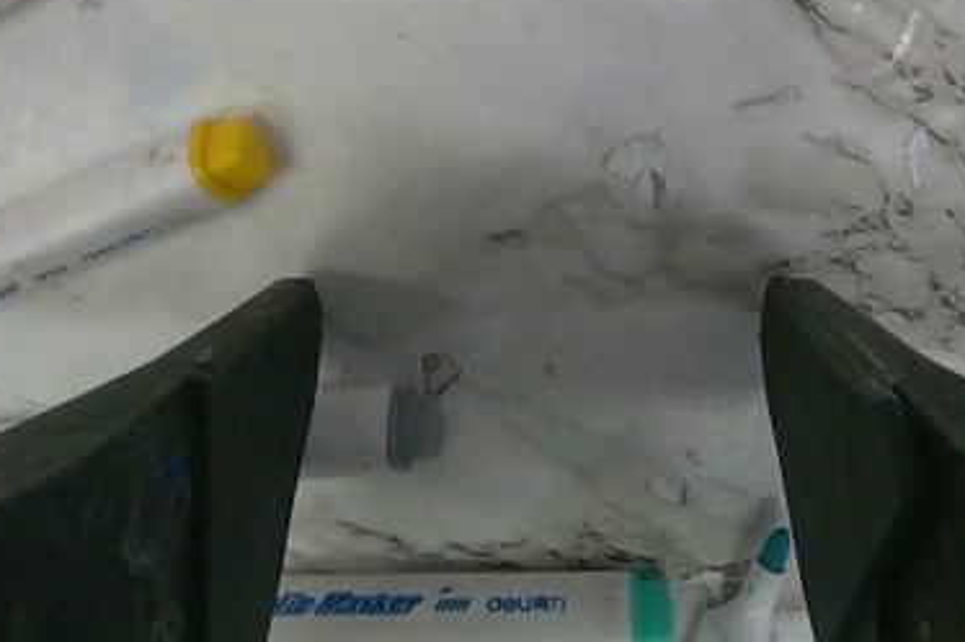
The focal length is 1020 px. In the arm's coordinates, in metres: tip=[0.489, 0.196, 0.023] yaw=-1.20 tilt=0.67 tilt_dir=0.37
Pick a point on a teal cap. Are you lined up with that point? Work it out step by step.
Teal cap: at (648, 591)
Where the gripper would land if lowered straight down: (542, 287)
Offset right in the picture ≈ 0.016 m
Offset up in the picture ≈ -0.049 m
Picture right, in the arm's axes = (cos(yaw), sin(yaw)) = (cos(-1.20), sin(-1.20)) = (0.362, -0.932)
Picture up, in the arm's axes = (-sin(yaw), cos(yaw)) = (0.932, 0.362)
Move = offset right × picture right + offset up × picture up = 0.016 × (0.362, -0.932) + (-0.049) × (0.932, 0.362) = (-0.040, -0.033) m
New position = tip + move = (0.489, 0.196) + (-0.040, -0.033) = (0.449, 0.163) m
Length of the move = √((-0.040)² + (-0.033)²) = 0.052 m
Lined up (within 0.02 m)? 0.052 ≥ 0.02, so no
